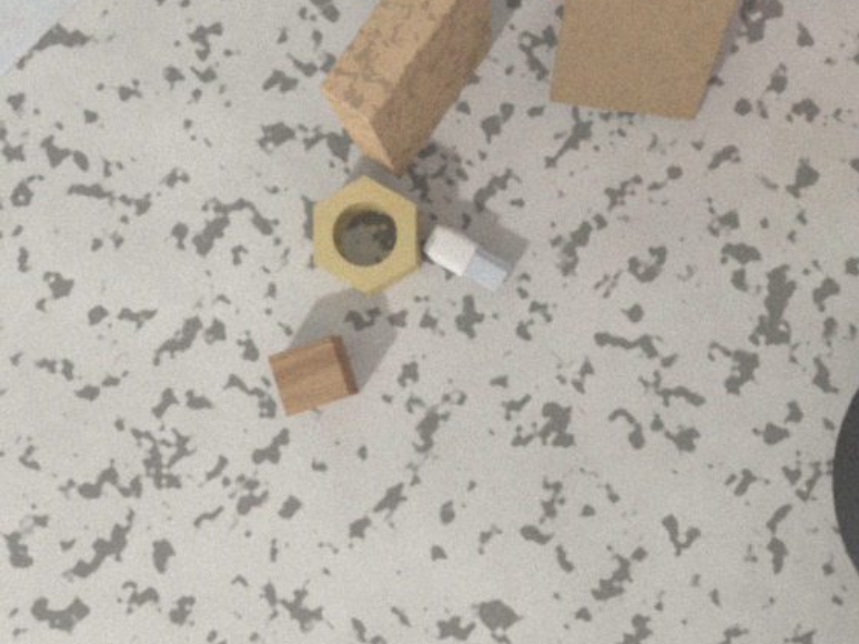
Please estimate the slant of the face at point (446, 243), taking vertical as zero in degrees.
86 degrees
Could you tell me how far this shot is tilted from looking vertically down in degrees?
5 degrees
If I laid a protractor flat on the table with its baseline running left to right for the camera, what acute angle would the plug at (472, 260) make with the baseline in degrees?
30 degrees
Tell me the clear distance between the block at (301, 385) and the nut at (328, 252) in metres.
0.020 m
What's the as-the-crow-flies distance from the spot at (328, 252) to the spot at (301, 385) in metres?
0.050 m
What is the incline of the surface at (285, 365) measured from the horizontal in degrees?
0 degrees
